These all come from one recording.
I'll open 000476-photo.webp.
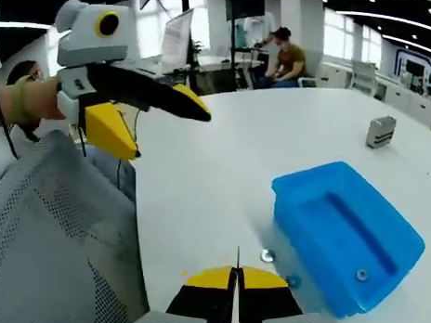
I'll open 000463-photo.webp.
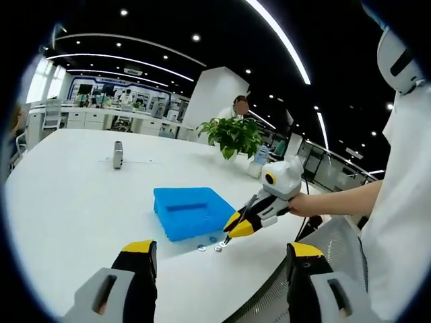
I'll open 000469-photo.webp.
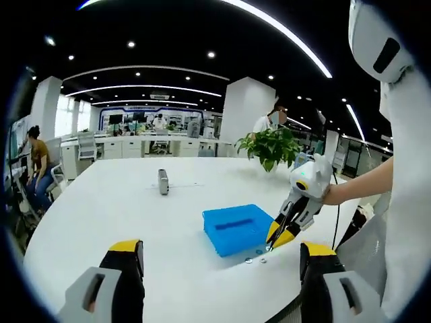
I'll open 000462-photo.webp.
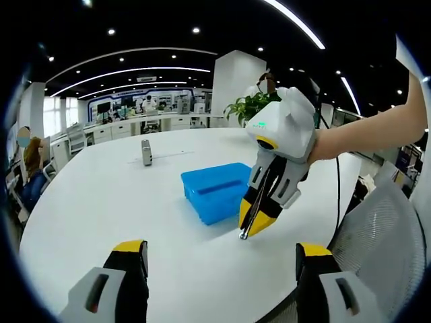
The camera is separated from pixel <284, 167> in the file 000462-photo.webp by 7 inches.
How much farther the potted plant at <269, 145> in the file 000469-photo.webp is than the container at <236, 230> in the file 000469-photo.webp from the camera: 15 inches.
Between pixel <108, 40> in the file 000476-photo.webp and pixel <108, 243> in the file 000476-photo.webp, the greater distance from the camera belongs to pixel <108, 243> in the file 000476-photo.webp.
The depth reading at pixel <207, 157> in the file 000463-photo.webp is 36 inches.
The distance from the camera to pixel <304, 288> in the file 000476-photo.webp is 6 inches.
